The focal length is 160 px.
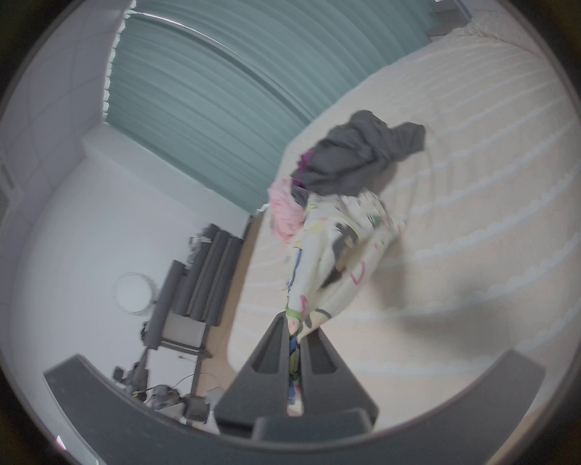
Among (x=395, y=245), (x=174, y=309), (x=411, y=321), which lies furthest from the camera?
(x=174, y=309)

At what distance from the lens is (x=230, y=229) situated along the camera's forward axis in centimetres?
208.5

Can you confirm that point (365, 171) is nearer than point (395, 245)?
No

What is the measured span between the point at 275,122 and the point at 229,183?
3.336 ft

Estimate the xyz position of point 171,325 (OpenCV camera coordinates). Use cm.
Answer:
(-142.3, 111.5, 141.6)

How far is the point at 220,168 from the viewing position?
1773 millimetres

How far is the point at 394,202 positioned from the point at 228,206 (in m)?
2.225

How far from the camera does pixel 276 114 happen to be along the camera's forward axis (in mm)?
1216

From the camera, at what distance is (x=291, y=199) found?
0.377m

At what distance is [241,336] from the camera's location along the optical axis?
42.5 cm

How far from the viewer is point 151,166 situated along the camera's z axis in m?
1.504

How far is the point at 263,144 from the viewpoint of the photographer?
150.3cm

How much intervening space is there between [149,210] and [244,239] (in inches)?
55.83

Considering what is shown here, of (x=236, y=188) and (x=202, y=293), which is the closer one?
(x=202, y=293)

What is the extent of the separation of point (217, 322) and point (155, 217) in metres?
1.570

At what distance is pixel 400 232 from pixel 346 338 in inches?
7.47

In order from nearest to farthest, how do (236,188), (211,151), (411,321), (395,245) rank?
(411,321) < (395,245) < (211,151) < (236,188)

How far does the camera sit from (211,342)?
1609mm

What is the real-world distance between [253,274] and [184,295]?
1374 millimetres

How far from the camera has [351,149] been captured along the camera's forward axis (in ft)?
1.044

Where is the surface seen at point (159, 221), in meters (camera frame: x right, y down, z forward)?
(-1.755, -0.143, 1.711)

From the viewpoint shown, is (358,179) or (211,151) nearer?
(358,179)

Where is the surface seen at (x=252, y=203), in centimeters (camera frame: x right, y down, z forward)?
(-55.8, -42.6, 223.5)
